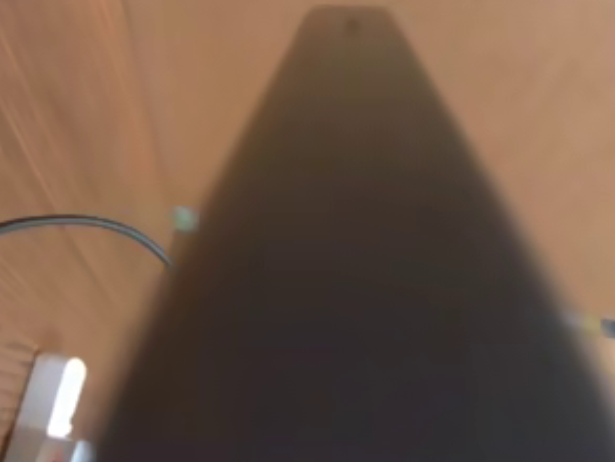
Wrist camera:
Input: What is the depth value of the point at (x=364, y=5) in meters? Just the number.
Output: 0.483
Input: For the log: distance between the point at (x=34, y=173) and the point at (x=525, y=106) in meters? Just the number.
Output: 0.368
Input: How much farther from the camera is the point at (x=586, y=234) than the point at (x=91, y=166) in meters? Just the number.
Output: 0.192
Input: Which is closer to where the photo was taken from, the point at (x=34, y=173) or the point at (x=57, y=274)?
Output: point at (x=34, y=173)
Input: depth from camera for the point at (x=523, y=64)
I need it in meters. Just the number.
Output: 0.503
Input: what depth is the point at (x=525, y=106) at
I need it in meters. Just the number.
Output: 0.548
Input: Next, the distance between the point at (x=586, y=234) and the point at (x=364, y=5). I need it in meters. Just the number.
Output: 0.385
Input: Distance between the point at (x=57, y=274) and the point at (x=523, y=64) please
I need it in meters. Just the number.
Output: 0.372
